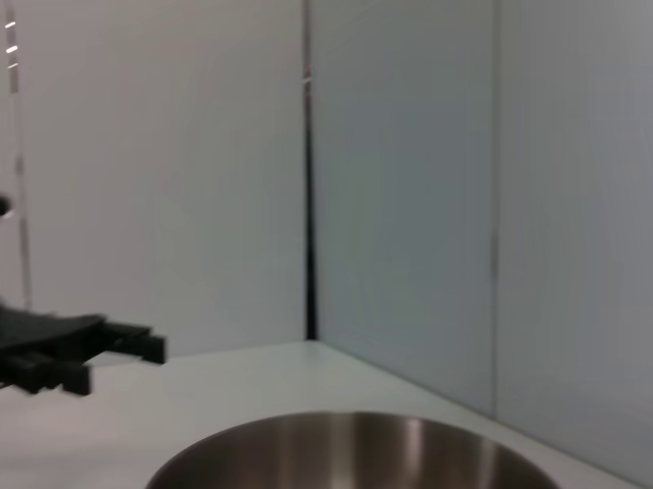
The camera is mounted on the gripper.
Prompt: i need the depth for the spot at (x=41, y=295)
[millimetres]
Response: 799 millimetres.

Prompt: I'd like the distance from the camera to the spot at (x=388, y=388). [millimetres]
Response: 777 millimetres.

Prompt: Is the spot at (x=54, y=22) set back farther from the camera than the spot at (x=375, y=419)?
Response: Yes.

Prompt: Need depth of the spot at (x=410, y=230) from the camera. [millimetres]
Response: 769 millimetres.

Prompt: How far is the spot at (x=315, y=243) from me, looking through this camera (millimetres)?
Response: 991 millimetres.

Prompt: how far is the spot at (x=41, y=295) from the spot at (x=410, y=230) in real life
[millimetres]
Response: 478 millimetres.

